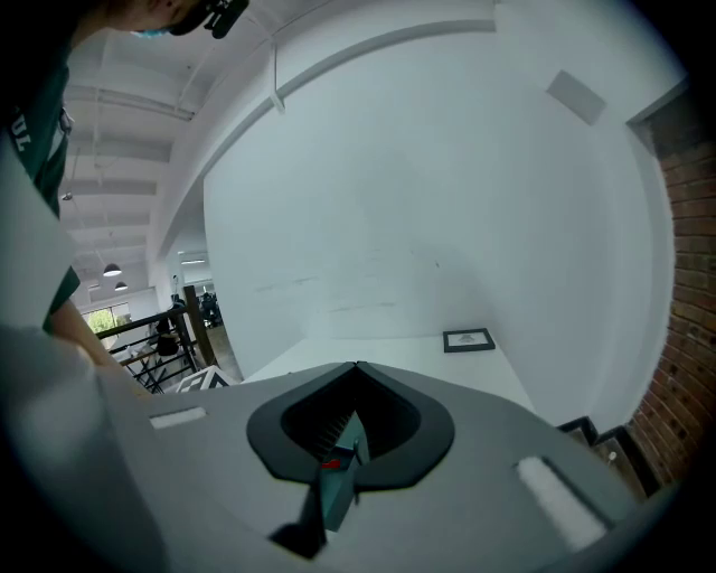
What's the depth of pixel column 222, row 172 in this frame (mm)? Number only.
888
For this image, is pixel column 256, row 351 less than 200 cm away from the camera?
yes
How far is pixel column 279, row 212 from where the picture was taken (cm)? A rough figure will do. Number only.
73
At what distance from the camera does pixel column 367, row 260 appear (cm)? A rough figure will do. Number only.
61
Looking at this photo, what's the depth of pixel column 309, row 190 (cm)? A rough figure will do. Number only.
65
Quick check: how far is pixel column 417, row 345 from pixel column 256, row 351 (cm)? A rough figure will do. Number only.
106
